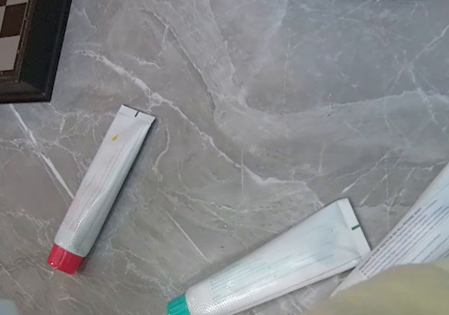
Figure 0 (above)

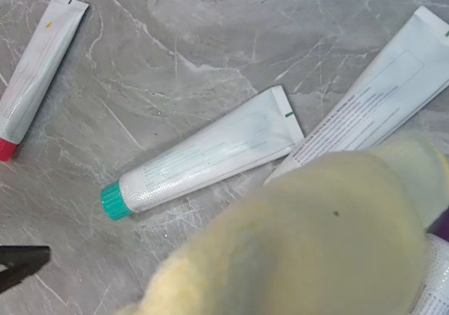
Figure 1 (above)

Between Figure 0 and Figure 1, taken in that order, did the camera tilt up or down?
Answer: Down.
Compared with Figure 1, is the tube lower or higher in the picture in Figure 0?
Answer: Lower.
